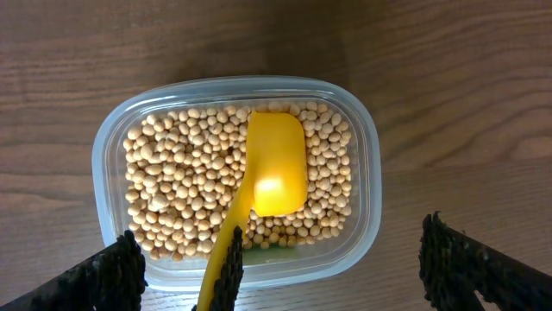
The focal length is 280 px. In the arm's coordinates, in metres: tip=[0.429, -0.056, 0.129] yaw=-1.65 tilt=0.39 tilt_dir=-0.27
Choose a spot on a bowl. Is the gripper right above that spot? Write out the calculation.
Bowl: at (277, 266)
Going straight down, the gripper lands at: (265, 210)
Offset right in the image ~ 0.008 m
Offset up in the image ~ -0.036 m
Image right, in the arm's axes = (cos(yaw), sin(yaw)) = (cos(-1.65), sin(-1.65)) = (-0.079, -0.997)
Image up, in the arm's axes = (-sin(yaw), cos(yaw)) = (0.997, -0.079)
Move = offset right * image right + offset up * image up = 0.008 * (-0.079, -0.997) + (-0.036) * (0.997, -0.079) = (-0.037, -0.005) m
Target = tip + move = (0.429, -0.056) + (-0.037, -0.005) = (0.392, -0.061) m
Distance to move = sqrt((-0.037)**2 + (-0.005)**2) = 0.037 m
Lined up (within 0.02 m)? 0.037 >= 0.02, so no
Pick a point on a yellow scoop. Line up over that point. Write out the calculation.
Yellow scoop: at (271, 191)
Going straight down, the gripper lands at: (265, 210)
Offset right in the image ~ 0.003 m
Offset up in the image ~ 0.011 m
Image right, in the arm's axes = (cos(yaw), sin(yaw)) = (cos(-1.65), sin(-1.65)) = (-0.079, -0.997)
Image up, in the arm's axes = (-sin(yaw), cos(yaw)) = (0.997, -0.079)
Move = offset right * image right + offset up * image up = 0.003 * (-0.079, -0.997) + 0.011 * (0.997, -0.079) = (0.011, -0.004) m
Target = tip + move = (0.429, -0.056) + (0.011, -0.004) = (0.440, -0.060) m
Distance to move = sqrt(0.011**2 + (-0.004)**2) = 0.012 m
Already lined up (within 0.02 m)? 0.012 < 0.02, so yes
